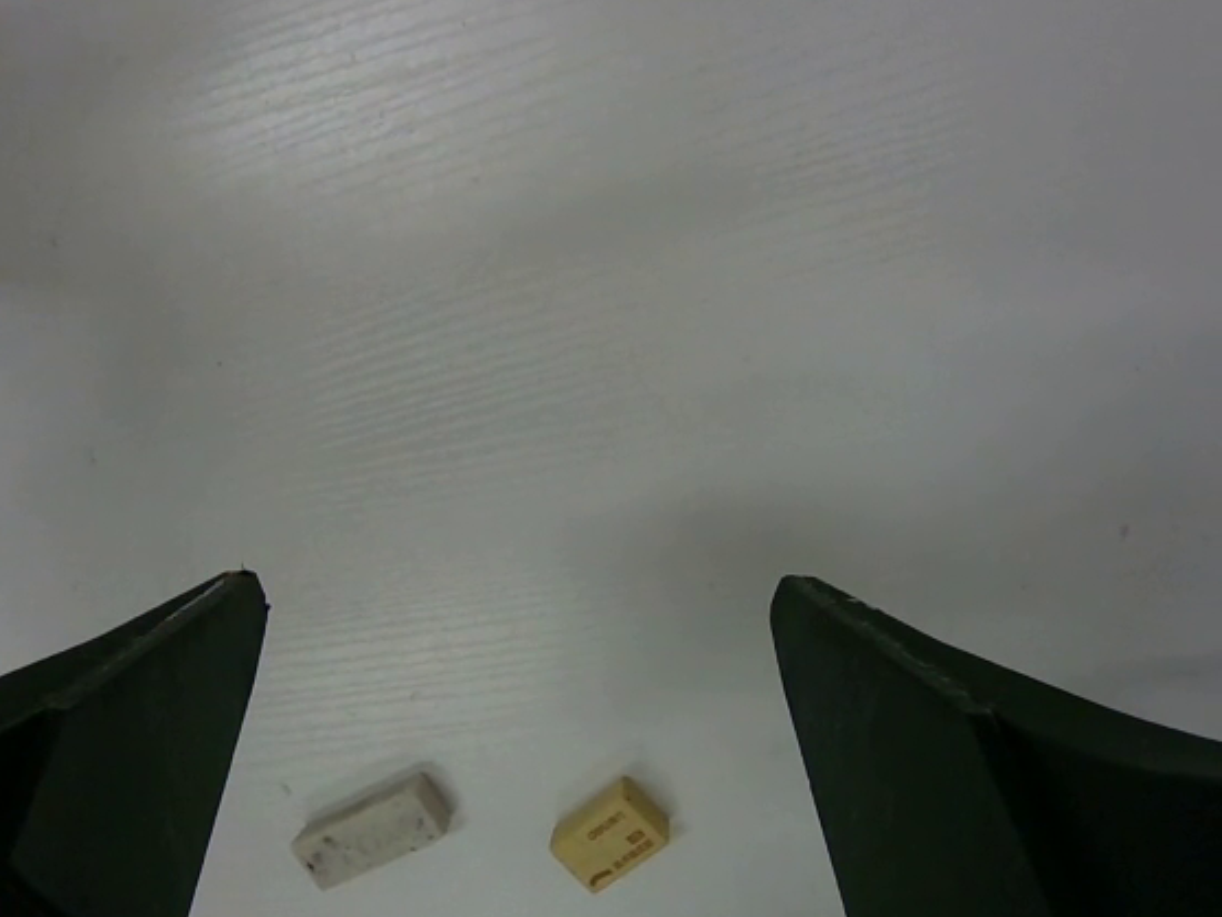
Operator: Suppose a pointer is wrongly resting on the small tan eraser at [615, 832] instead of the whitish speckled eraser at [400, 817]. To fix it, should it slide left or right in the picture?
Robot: left
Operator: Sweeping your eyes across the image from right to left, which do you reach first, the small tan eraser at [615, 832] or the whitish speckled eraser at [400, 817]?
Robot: the small tan eraser
